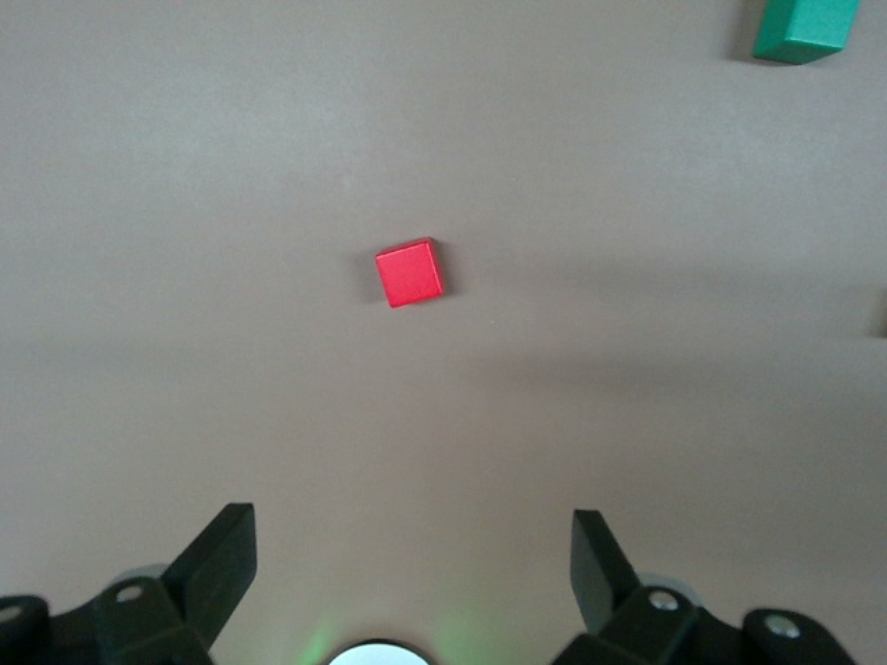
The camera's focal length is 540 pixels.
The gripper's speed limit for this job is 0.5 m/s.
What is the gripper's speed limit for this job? 0.5 m/s
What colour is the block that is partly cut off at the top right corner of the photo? The block at the top right is green.
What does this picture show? A red block and a green block rest on a plain greyish surface, with two black gripper fingers and part of a bright round object at the bottom edge.
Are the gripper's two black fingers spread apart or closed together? Spread apart
The red block at pixel (410, 272) left of the gripper? (Y/N) Y
Along the gripper's pointing direction, would the red block at pixel (410, 272) lie beyond a 50 centimeters advance? (Y/N) N
